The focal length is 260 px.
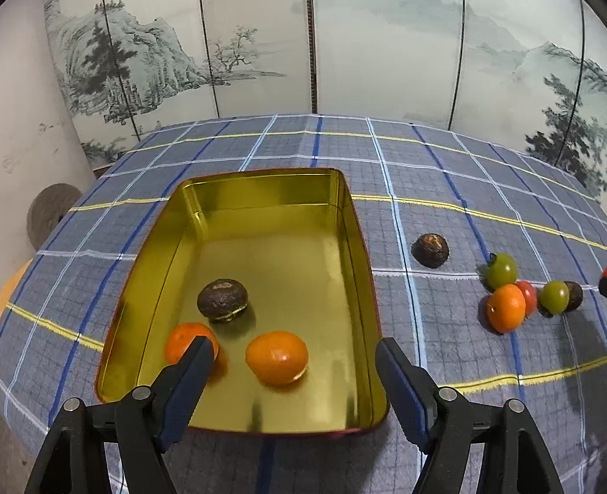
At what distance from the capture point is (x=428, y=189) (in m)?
0.329

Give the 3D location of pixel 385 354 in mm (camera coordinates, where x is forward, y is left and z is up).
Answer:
(95, -33, -42)

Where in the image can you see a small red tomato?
(528,295)

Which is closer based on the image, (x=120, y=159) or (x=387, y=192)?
(x=387, y=192)

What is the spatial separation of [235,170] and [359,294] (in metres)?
0.268

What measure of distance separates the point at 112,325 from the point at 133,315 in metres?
0.028

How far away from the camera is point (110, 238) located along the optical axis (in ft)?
0.921

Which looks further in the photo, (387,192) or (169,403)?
(387,192)

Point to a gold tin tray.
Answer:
(361, 254)

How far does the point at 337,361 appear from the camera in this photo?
0.174 m

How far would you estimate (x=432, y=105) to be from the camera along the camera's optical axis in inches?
29.71

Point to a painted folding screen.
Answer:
(378,44)

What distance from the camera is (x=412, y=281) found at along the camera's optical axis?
0.223 metres

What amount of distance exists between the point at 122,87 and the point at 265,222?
1.329 m

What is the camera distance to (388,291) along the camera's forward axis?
0.710 feet

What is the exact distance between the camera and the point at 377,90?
76.0 cm

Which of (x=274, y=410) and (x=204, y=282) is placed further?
(x=204, y=282)

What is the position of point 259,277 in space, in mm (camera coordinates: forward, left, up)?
(229, 39, -27)

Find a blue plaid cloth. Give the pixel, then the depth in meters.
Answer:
(442, 173), 0.367 meters

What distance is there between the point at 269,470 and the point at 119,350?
0.433 feet

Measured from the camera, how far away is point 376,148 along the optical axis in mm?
419

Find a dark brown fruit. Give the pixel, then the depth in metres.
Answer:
[222,300], 0.182 metres
